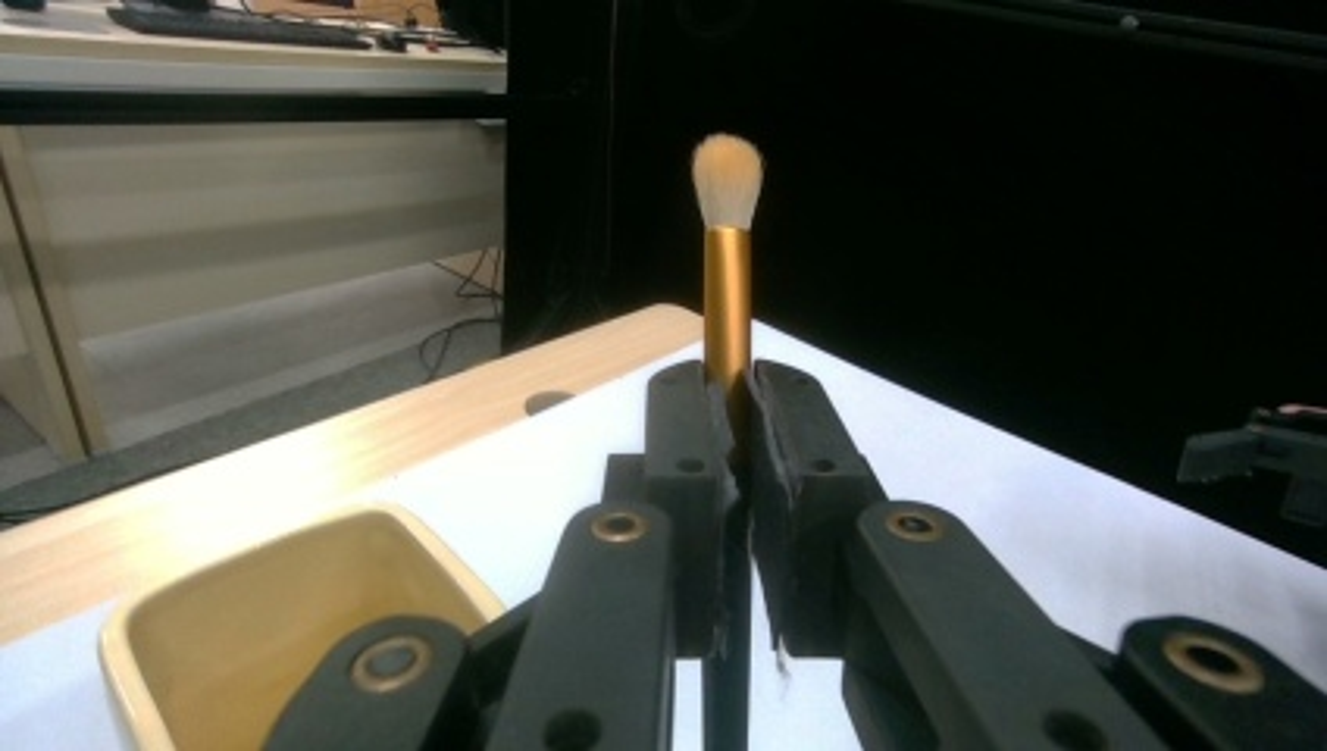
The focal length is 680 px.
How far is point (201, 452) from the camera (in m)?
1.392
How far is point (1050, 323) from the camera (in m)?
1.111
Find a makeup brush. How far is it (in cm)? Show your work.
Pixel: (724, 352)
Edge pixels: (727, 136), (727, 408)
Size in the image = 408 - 136 = 272 px
True size: about 3.8 cm
Depth = focal length * true size / size in the image = 680 * 3.8 / 272 = 9.5 cm
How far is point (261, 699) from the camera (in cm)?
21.2
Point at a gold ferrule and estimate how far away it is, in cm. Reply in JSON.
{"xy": [730, 273], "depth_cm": 9.7}
